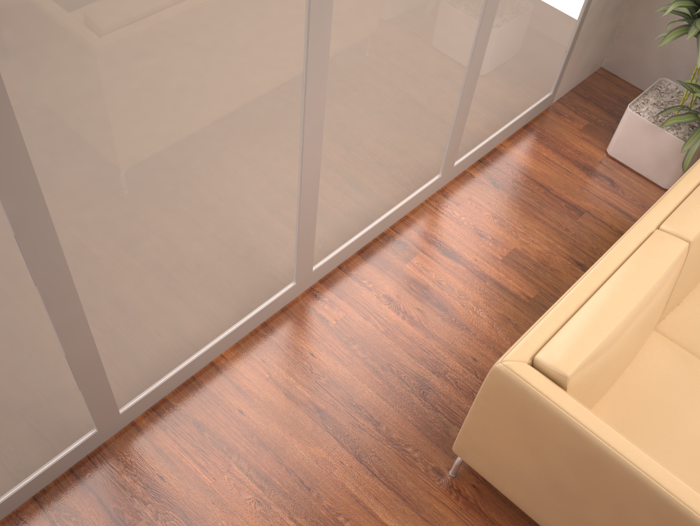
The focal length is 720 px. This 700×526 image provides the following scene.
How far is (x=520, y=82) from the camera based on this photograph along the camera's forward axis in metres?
3.76

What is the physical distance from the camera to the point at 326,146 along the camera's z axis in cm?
270

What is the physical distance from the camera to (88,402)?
8.13ft

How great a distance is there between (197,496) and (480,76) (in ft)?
7.19

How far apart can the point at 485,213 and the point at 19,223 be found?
2.44 meters

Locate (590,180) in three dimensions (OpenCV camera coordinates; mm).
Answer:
(1305, -443, 3955)

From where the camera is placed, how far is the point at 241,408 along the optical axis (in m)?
2.88

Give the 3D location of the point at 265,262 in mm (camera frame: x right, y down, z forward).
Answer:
(-332, 0, 2858)

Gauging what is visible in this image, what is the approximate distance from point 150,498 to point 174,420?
0.33 m

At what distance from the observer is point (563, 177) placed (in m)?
3.95

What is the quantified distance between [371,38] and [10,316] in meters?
1.45

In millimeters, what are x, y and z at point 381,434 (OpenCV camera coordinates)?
(124, 688, 2855)

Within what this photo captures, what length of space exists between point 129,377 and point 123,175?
0.90m

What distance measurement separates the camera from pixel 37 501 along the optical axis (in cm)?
256

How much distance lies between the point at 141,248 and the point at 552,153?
8.57ft

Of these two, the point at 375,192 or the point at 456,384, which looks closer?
the point at 456,384

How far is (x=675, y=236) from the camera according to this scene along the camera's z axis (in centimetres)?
257

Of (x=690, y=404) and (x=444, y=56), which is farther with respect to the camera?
(x=444, y=56)

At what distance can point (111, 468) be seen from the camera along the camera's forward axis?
266 cm

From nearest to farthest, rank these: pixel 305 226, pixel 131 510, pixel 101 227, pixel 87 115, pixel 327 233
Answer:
pixel 87 115
pixel 101 227
pixel 131 510
pixel 305 226
pixel 327 233

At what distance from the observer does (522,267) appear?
351 cm

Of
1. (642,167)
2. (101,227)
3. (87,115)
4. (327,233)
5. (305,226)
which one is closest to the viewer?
(87,115)

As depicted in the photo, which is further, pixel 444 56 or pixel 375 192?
pixel 375 192
